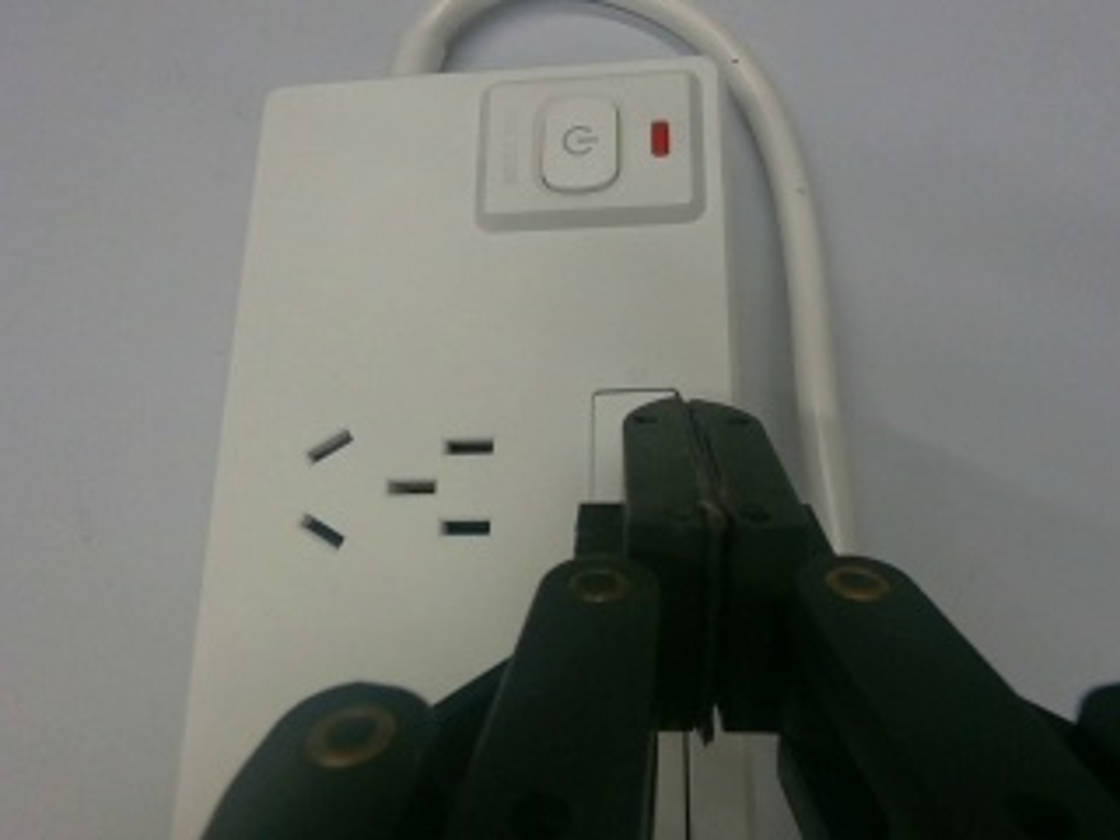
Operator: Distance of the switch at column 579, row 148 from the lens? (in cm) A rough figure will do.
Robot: 13 cm
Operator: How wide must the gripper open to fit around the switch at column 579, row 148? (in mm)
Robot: 13 mm
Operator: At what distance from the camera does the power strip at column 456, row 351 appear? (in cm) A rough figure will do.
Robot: 12 cm
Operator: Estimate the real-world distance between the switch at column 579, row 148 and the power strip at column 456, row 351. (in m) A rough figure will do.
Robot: 0.04 m
